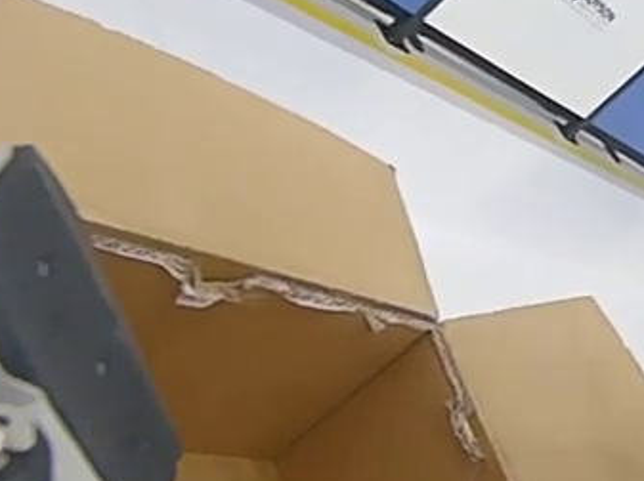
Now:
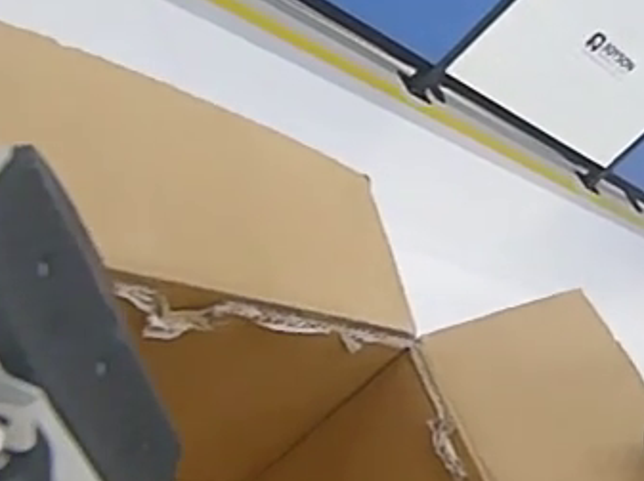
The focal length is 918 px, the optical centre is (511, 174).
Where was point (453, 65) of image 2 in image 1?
[431, 14]
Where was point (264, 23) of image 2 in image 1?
out of view
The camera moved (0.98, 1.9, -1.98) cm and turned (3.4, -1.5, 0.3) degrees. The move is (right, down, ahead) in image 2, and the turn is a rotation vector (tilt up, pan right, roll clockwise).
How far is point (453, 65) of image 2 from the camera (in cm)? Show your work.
Same point in image 1: (431, 14)
Lens distortion: small
Without the rotation = (431, 14) rotated by (-3.4, 1.5, -0.3) degrees = (455, 70)
Shift in y = 70 − 65 = 5 px, too small to triangulate
Depth ≈ 367.9 cm
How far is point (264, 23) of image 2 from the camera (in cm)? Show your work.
Same point in image 1: out of view, so can't triangulate
Depth ≈ 291.7 cm
